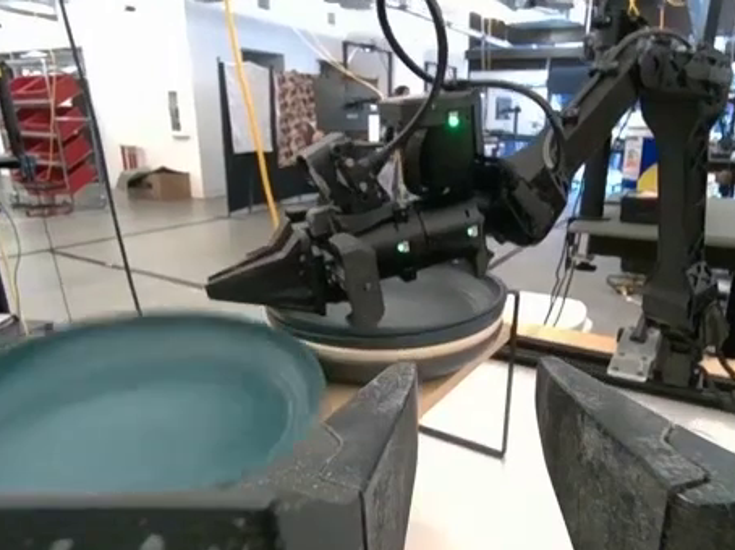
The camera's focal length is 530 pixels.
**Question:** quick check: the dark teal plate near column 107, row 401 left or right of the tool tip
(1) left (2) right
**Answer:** (1)

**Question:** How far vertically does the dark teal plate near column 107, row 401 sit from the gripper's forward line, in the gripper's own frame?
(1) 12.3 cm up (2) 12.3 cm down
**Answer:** (2)

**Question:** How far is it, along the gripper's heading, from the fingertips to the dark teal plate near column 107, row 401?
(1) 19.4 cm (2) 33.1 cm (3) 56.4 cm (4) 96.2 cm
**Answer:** (1)

